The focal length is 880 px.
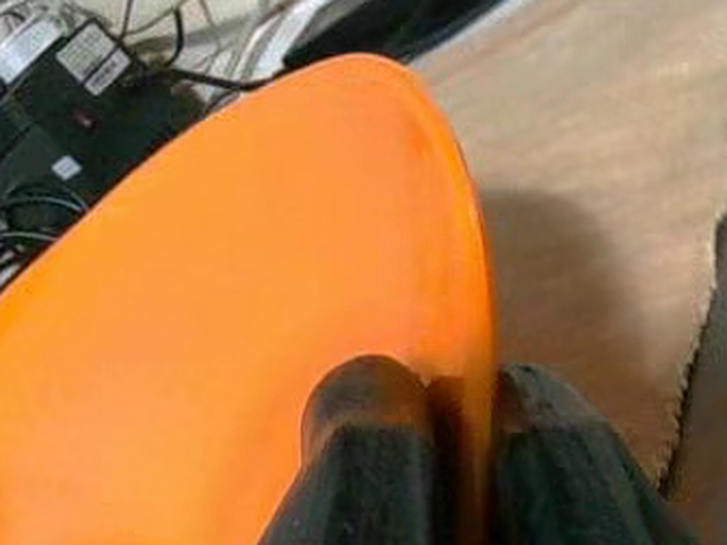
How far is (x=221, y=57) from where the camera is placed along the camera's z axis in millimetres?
572

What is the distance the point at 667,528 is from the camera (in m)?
0.07

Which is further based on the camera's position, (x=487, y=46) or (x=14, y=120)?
(x=14, y=120)

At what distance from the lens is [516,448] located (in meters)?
0.07

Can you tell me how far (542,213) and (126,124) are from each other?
40.8 centimetres

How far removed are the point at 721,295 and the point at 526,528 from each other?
4.21 inches

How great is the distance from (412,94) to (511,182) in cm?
10.9

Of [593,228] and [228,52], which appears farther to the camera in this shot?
[228,52]

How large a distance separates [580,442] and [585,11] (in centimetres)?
25.8

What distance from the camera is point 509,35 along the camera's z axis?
13.43 inches

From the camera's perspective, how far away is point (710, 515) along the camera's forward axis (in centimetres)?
12.6

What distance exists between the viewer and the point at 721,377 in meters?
0.15

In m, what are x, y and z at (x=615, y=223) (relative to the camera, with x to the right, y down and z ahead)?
(0.058, -0.011, 0.198)

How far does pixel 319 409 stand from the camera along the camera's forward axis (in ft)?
0.27

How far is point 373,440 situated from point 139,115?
53.9 cm

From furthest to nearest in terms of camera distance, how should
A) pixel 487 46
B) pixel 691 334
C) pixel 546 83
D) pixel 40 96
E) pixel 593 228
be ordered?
pixel 40 96 → pixel 487 46 → pixel 546 83 → pixel 593 228 → pixel 691 334

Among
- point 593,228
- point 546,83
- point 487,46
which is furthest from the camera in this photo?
point 487,46

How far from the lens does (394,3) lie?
1.370 feet

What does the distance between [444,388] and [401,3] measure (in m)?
0.35

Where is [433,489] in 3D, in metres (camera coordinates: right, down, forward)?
(0.006, 0.018, 0.070)

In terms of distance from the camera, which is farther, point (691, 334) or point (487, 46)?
point (487, 46)

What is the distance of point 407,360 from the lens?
0.14 metres

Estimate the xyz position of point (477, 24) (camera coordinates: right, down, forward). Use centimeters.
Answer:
(5.1, -11.0, 39.1)
